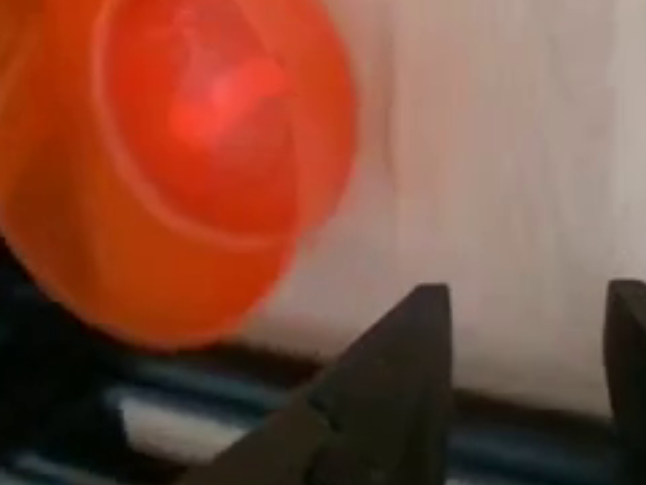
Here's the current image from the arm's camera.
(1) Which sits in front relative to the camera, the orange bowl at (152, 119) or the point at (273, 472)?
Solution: the point at (273, 472)
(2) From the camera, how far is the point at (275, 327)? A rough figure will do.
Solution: about 31 centimeters
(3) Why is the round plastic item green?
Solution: It's orange, not green.
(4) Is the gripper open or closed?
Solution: The gripper is open.
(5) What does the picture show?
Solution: A blurry close-up shows overlapping round orange-red plastic items on a pale surface, with two dark gripper fingers in front.
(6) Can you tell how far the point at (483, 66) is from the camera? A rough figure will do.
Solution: about 23 centimeters
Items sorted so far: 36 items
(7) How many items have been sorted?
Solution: 36 items have been sorted so far.
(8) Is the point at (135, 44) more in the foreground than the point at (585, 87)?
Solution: no
